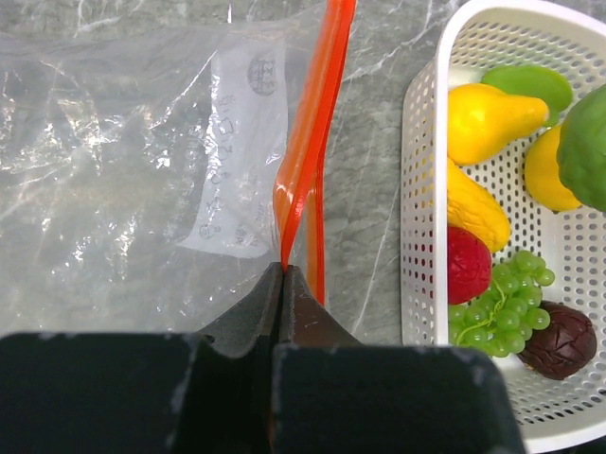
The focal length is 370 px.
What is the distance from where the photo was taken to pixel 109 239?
27.0 cm

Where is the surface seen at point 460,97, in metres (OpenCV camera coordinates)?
(0.132, -0.109, 0.305)

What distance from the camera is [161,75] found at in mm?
286

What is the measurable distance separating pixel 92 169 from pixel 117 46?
96 millimetres

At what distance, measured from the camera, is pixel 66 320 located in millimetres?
260

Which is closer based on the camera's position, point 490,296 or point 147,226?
point 147,226

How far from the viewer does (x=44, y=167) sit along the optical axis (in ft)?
0.848

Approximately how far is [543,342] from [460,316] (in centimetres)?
8.5

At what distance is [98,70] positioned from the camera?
271mm

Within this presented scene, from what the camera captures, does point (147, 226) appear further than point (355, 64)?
No

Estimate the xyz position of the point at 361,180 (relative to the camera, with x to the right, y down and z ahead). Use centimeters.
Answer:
(5.4, -4.5, 33.8)

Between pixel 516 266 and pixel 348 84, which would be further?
pixel 516 266

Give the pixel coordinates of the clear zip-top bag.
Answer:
(115,161)

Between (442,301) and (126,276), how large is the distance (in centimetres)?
22.9

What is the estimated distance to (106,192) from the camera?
27.1 centimetres

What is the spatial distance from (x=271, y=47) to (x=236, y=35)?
0.030m

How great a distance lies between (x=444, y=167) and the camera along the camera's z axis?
260 millimetres

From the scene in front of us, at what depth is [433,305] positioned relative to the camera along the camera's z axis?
0.848 ft
